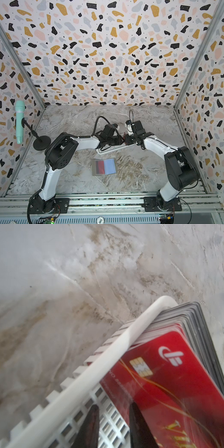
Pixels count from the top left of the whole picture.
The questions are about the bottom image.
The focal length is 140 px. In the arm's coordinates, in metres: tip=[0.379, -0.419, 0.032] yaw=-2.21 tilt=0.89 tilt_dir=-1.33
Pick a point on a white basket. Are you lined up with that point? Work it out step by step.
White basket: at (111, 352)
Spot straight below the gripper: (105, 407)
Error right in the image ≈ -0.025 m (as if seen from straight overhead; perspective puts the point's pixel right of the landing spot)
Error up in the image ≈ 0.035 m
Image right, in the arm's axes = (cos(yaw), sin(yaw)) = (cos(-2.21), sin(-2.21)) = (-0.597, -0.803)
Image up, in the arm's axes = (-sin(yaw), cos(yaw)) = (0.803, -0.597)
Move = error right * image right + error up * image up = -0.025 * (-0.597, -0.803) + 0.035 * (0.803, -0.597) = (0.043, -0.001) m
Target = tip + move = (0.379, -0.419) + (0.043, -0.001) = (0.422, -0.420) m
Length of the move = sqrt(0.043^2 + (-0.001)^2) = 0.043 m
Lined up (within 0.02 m)? 0.043 >= 0.02, so no
